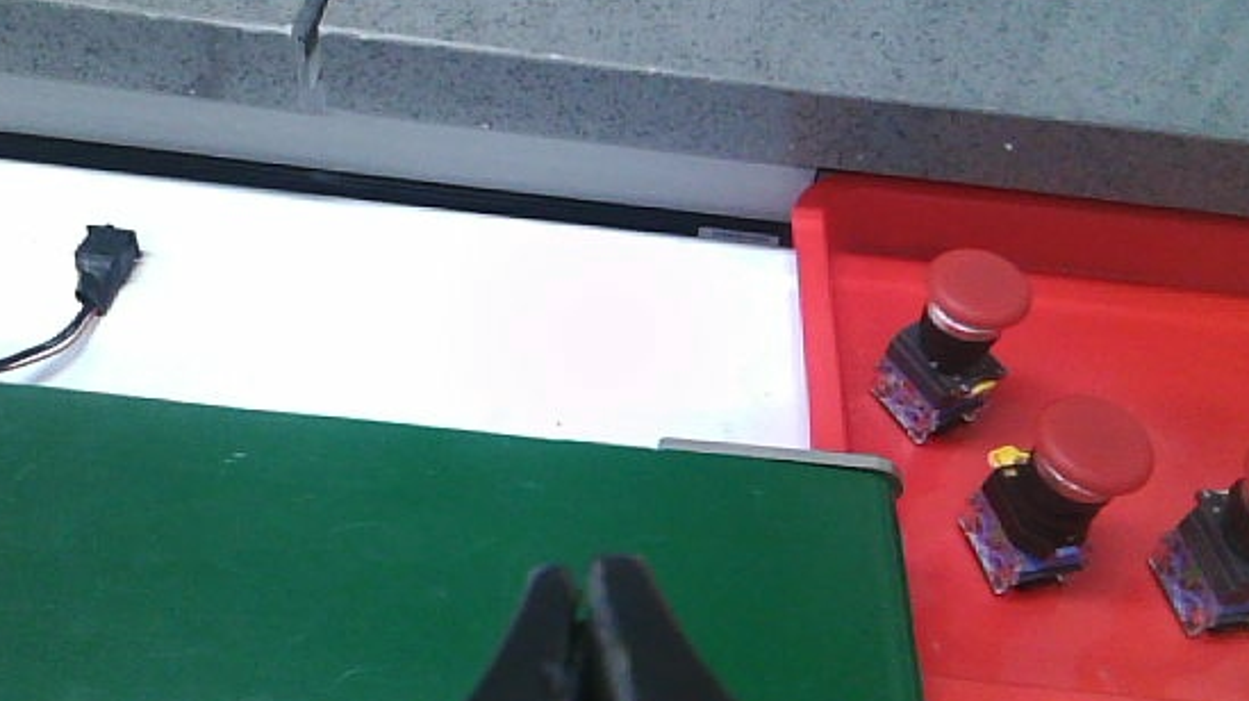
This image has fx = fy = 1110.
Okay, and how long is the small black connector located at <110, 251>? Roughly is fine.
=> At its longest, the small black connector located at <110, 251> measures roughly 4 centimeters.
Next, the distance between the small black connector located at <110, 251> and the red button located at <1090, 451>. Roughly is fine.
=> distance from the small black connector located at <110, 251> to the red button located at <1090, 451> is roughly 39 centimeters
Work out how far the red button located at <1090, 451> is from the camera's viewpoint. Roughly is fine.
=> The depth of the red button located at <1090, 451> is 36 centimeters.
